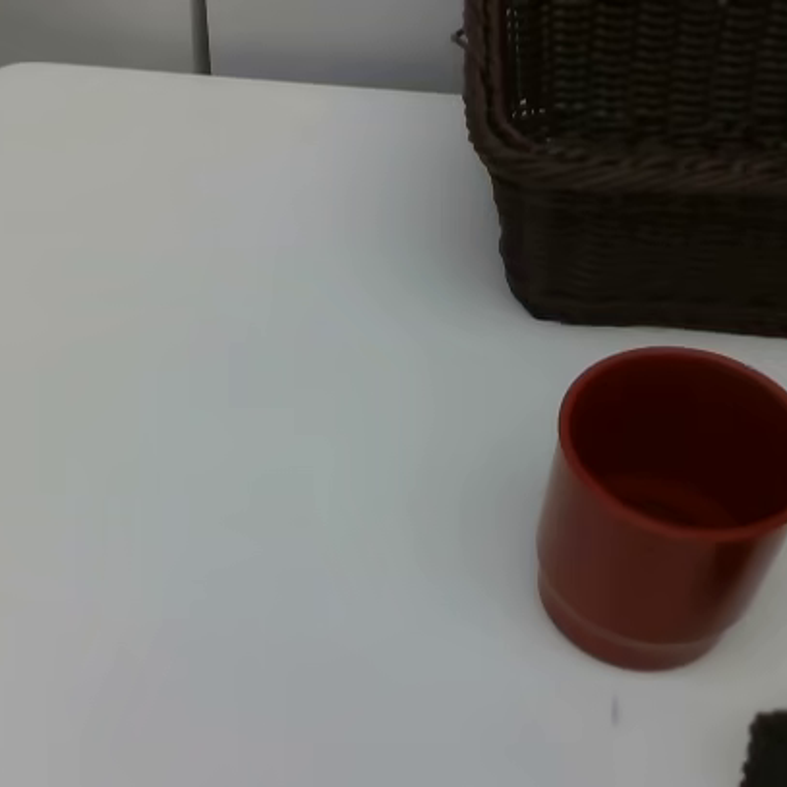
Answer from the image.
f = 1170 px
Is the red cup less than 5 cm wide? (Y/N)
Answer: N
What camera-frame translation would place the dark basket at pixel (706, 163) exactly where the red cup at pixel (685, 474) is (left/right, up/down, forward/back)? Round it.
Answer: left 1 cm, down 11 cm, back 1 cm
